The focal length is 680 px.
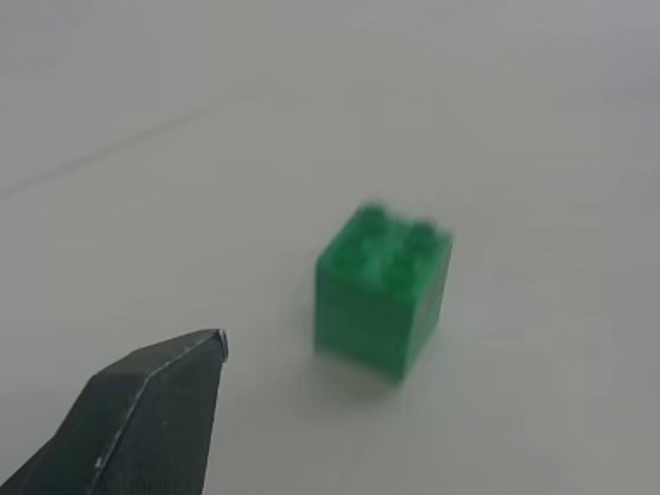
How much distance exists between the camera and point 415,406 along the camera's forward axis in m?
0.185

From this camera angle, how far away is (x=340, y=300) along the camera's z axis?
0.190m

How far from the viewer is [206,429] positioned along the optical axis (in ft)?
0.297

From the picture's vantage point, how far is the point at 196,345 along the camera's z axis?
0.090 m

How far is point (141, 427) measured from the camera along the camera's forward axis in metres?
0.070

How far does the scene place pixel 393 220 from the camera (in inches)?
7.90

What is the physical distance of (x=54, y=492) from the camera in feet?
0.200
